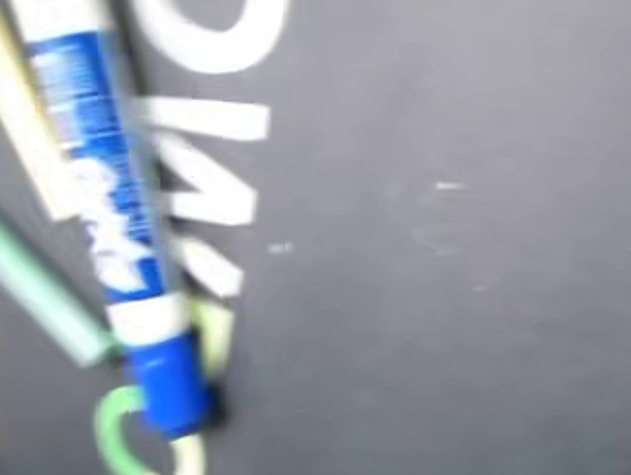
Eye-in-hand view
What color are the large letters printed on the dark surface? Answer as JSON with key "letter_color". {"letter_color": "white"}
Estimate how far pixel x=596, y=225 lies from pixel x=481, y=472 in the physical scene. My estimate is 6.3 cm.
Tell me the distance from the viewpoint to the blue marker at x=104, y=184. Estimated at 16.5 cm.
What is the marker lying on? a dark gray surface with lettering
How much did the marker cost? The photo can't show what the marker cost.
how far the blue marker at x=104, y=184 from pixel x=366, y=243 Approximately 6.4 cm.
